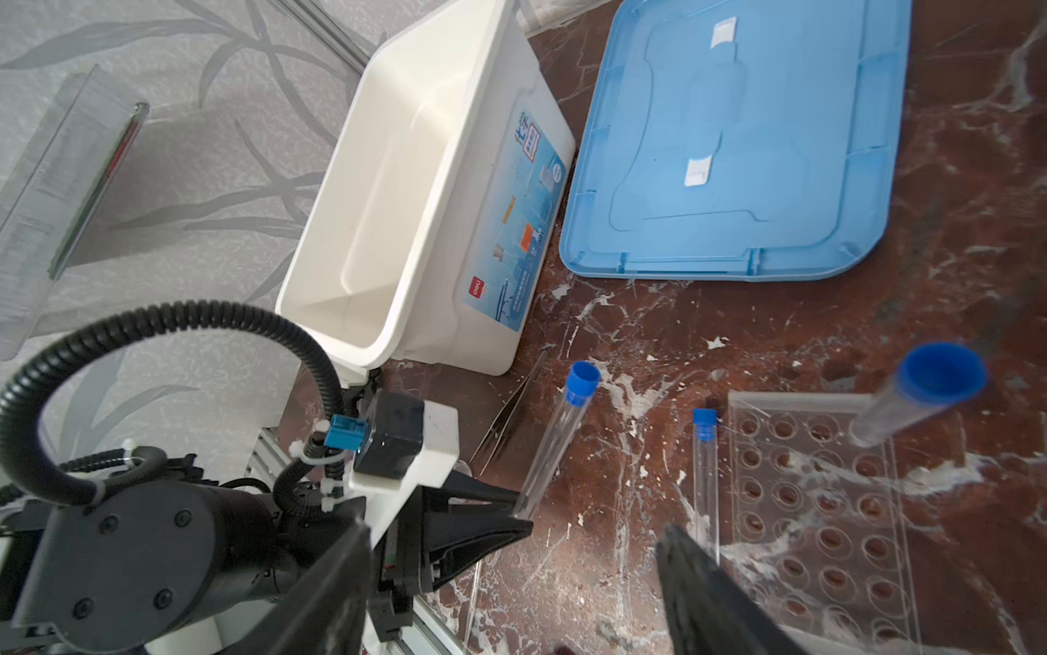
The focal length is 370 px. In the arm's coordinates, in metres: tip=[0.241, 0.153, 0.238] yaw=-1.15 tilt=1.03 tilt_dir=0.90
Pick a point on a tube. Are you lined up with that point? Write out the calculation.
Tube: at (943, 376)
Where the gripper would land if lowered straight down: (700, 510)
Offset right in the picture: about 0.103 m
Offset up in the picture: about 0.038 m
Picture right, in the arm's axes = (cos(yaw), sin(yaw)) = (cos(-1.15), sin(-1.15)) = (0.408, -0.913)
Picture up, in the arm's axes = (-sin(yaw), cos(yaw)) = (0.913, 0.408)
Move = offset right * picture right + offset up * picture up = 0.103 * (0.408, -0.913) + 0.038 * (0.913, 0.408) = (0.077, -0.079) m
Goal = tip + move = (0.241, 0.153) + (0.077, -0.079) = (0.318, 0.074) m
Length of the move = sqrt(0.077^2 + (-0.079)^2) = 0.110 m
Lined up (within 0.02 m)? 0.110 >= 0.02, so no
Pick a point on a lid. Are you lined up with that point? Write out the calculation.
Lid: at (736, 171)
Where the gripper would land if lowered straight down: (700, 510)
Offset right in the picture: about 0.077 m
Offset up in the picture: about 0.245 m
Picture right, in the arm's axes = (cos(yaw), sin(yaw)) = (cos(-1.15), sin(-1.15)) = (0.408, -0.913)
Picture up, in the arm's axes = (-sin(yaw), cos(yaw)) = (0.913, 0.408)
Move = offset right * picture right + offset up * picture up = 0.077 * (0.408, -0.913) + 0.245 * (0.913, 0.408) = (0.255, 0.030) m
Goal = tip + move = (0.241, 0.153) + (0.255, 0.030) = (0.496, 0.183) m
Length of the move = sqrt(0.255^2 + 0.030^2) = 0.257 m
Lined up (within 0.02 m)? 0.257 >= 0.02, so no
